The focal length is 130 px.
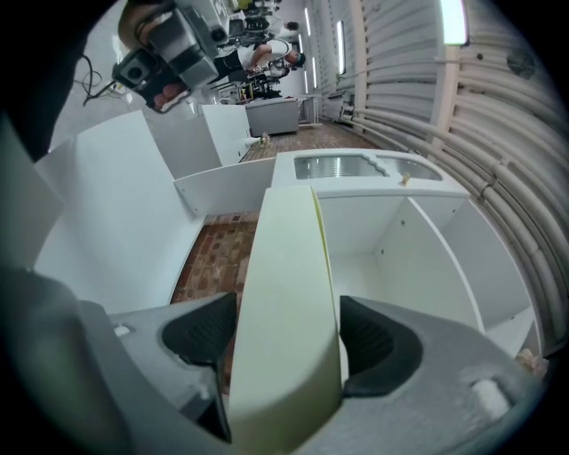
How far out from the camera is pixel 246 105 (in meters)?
1.763

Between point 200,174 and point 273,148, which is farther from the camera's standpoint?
point 273,148

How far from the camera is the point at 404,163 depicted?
409 mm

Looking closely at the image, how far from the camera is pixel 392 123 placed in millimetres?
1219

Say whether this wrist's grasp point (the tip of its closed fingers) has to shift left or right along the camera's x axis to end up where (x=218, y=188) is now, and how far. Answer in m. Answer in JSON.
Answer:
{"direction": "left", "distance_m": 0.314}

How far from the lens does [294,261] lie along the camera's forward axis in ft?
0.295

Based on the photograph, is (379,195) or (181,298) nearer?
(379,195)

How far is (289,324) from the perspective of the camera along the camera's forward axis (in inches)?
2.45

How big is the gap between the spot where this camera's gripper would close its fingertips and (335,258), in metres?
0.398

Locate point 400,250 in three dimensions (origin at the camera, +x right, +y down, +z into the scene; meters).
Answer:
(0.319, 0.061, 0.302)

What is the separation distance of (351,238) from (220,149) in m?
1.251

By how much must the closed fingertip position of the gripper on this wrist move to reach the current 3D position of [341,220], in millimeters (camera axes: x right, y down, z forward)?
(155, -72, 227)

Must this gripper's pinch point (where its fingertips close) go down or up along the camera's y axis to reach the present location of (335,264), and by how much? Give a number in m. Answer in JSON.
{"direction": "down", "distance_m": 0.072}

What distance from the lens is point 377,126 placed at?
4.811 feet

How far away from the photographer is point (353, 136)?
2.020 metres

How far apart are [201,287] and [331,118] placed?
4.695 metres

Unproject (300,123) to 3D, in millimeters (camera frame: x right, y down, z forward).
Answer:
(373, -2579, 2839)

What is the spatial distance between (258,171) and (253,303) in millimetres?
557

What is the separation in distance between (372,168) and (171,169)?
5.394 feet

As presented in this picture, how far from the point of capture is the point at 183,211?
627 millimetres

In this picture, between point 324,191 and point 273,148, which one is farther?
point 273,148

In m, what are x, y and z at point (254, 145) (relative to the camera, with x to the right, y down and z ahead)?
(-0.506, -1.384, 2.017)

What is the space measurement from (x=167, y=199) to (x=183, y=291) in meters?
0.439

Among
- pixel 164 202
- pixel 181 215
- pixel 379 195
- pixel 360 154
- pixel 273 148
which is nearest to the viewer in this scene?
pixel 379 195

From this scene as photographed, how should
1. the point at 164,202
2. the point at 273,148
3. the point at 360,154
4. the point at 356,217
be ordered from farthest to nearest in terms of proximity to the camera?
the point at 273,148 > the point at 164,202 > the point at 360,154 > the point at 356,217

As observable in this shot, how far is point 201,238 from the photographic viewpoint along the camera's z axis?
28.16 inches

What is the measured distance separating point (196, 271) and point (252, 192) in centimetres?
46.9
